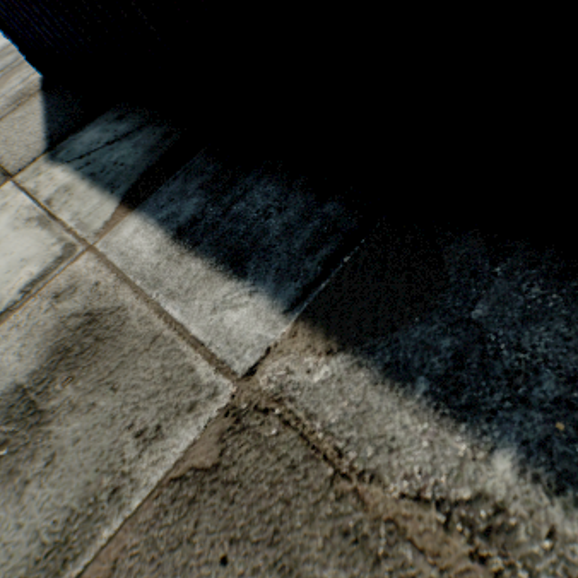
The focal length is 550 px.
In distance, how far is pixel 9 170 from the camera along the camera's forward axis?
18.2ft

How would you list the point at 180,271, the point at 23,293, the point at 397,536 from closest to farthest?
1. the point at 397,536
2. the point at 180,271
3. the point at 23,293

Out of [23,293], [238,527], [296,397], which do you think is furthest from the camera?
[23,293]

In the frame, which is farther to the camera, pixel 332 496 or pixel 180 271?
pixel 180 271

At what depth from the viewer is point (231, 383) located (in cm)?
244

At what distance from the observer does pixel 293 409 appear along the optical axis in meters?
2.19

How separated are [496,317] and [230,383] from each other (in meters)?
1.14

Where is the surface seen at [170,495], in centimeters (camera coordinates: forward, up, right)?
(226, -74, -41)

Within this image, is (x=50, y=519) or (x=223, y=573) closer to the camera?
(x=223, y=573)

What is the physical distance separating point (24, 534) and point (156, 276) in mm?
1275

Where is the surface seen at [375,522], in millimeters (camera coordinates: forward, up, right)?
(1777, -705, 282)

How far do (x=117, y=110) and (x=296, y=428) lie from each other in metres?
4.18

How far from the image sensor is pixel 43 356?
3265 mm

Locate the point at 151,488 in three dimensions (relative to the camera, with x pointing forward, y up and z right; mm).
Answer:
(2329, -734, -492)

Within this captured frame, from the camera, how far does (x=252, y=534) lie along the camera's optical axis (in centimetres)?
198

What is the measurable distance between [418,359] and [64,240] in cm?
290

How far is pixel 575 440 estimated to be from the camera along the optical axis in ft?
5.18

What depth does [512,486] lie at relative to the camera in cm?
161

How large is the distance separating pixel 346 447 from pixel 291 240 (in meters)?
1.17

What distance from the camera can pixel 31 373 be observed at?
10.6 feet

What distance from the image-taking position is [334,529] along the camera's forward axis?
184 cm

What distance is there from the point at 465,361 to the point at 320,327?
67 cm

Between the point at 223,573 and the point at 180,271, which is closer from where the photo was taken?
the point at 223,573
